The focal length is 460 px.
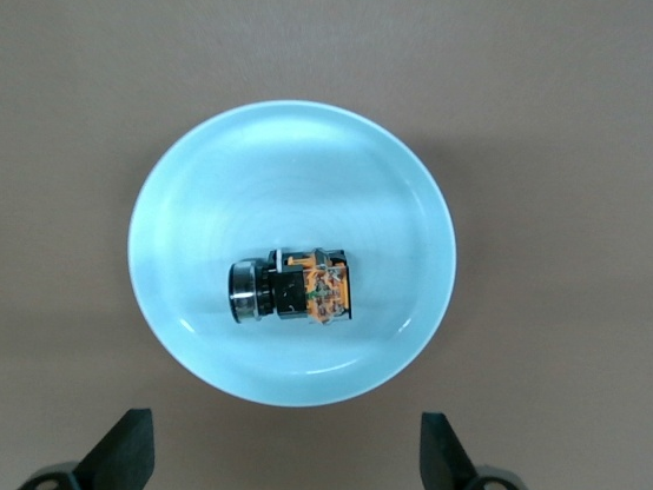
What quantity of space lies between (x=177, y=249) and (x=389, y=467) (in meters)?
0.22

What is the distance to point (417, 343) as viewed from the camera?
27.6cm

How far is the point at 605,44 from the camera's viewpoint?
0.24 m

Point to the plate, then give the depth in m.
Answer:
[294, 167], 0.260 m

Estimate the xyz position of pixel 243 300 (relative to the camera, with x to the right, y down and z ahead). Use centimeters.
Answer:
(-4.6, 3.1, 25.3)

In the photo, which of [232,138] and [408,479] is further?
[408,479]

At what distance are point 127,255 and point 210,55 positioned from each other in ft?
0.42

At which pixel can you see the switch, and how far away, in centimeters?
(291, 287), 25.3 centimeters

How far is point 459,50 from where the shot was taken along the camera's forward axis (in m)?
0.24

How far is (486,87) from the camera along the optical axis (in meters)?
0.25

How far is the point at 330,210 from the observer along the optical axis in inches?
10.60

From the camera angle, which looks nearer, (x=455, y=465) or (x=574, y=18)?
(x=455, y=465)

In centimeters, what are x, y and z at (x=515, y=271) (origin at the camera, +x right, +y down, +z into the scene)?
(11.7, 1.7, 28.4)

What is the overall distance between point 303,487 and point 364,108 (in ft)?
0.89

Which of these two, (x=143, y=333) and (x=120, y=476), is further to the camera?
(x=143, y=333)

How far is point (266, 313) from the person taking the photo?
10.31 inches

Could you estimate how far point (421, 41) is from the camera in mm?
242

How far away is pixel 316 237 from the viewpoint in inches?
10.81

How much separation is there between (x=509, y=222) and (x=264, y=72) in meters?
0.17
